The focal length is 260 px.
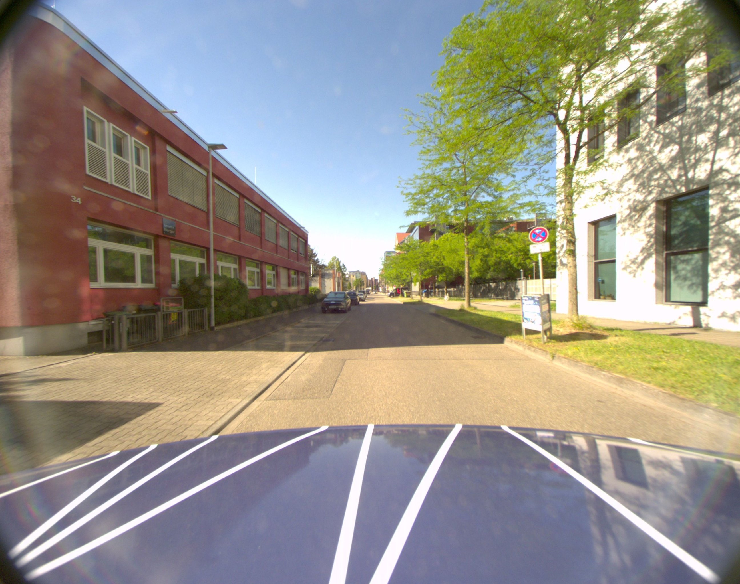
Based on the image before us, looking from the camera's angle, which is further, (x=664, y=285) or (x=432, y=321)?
(x=432, y=321)

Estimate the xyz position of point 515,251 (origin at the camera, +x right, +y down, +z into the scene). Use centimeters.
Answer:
(1697, -513, 3071)

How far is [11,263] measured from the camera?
6019 millimetres

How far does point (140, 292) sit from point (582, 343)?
1385cm

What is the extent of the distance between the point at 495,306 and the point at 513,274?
37.1 ft

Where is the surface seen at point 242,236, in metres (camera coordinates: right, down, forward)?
(-7.79, -3.51, 15.72)

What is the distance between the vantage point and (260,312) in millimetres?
14218

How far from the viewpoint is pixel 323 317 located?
663 inches

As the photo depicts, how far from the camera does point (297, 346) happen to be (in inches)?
322

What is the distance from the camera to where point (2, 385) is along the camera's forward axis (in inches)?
183

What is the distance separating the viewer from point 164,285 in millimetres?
9855

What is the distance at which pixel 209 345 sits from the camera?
8.02 meters

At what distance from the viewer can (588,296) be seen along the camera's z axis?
41.4 feet

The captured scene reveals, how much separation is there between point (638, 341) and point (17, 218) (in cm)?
1572

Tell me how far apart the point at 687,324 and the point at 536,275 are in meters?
29.4

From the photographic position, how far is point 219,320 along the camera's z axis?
408 inches

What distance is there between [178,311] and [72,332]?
2.96 meters

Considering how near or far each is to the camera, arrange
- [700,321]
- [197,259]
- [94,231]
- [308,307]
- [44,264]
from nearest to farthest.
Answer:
[44,264] < [94,231] < [700,321] < [197,259] < [308,307]

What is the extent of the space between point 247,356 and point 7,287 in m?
5.56

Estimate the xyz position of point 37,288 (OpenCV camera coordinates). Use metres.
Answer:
(-7.94, -0.15, 6.17)

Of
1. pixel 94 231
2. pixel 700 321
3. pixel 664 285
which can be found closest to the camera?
pixel 94 231

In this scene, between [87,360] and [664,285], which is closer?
[87,360]

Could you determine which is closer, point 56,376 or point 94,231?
point 56,376
